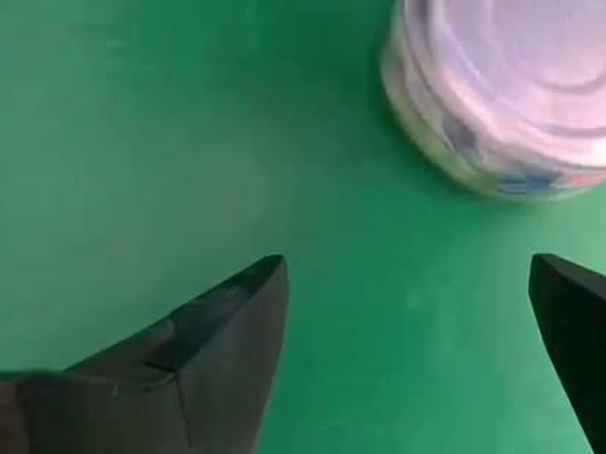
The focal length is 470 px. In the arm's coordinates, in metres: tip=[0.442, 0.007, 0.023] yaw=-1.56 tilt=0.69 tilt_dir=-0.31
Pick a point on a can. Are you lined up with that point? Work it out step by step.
Can: at (545, 61)
Going straight down, the gripper lands at: (385, 283)
Error right in the picture ≈ 0.032 m
Error up in the picture ≈ 0.053 m
Picture right, in the arm's axes = (cos(yaw), sin(yaw)) = (cos(-1.56), sin(-1.56)) = (0.011, -1.000)
Picture up, in the arm's axes = (-sin(yaw), cos(yaw)) = (1.000, 0.011)
Move = error right · picture right + error up · picture up = 0.032 · (0.011, -1.000) + 0.053 · (1.000, 0.011) = (0.053, -0.031) m
Goal = tip + move = (0.442, 0.007) + (0.053, -0.031) = (0.495, -0.024) m
Distance to move = √(0.053² + (-0.031)²) = 0.061 m
Lined up (within 0.02 m)? 0.061 ≥ 0.02, so no
